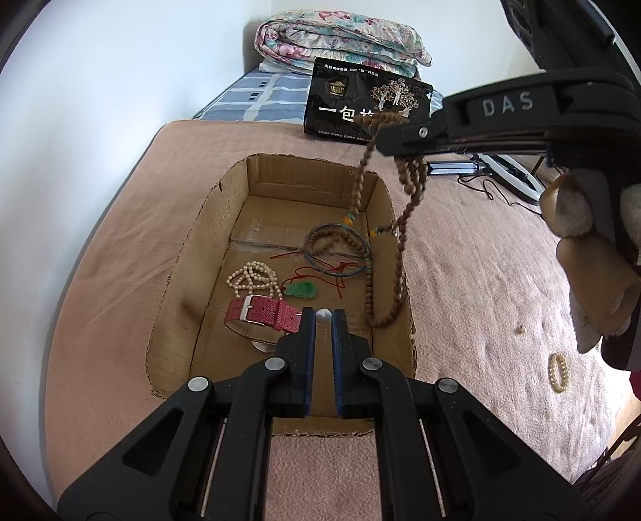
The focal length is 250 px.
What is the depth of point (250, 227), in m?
0.267
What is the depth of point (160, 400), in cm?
14.8
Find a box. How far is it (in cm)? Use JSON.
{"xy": [200, 256], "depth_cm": 19.8}
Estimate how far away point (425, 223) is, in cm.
32.3
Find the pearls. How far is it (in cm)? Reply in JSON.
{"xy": [252, 278], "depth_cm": 23.2}
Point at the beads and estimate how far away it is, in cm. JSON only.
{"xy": [400, 256], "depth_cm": 19.4}
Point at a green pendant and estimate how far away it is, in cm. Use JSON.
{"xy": [303, 289], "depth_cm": 23.0}
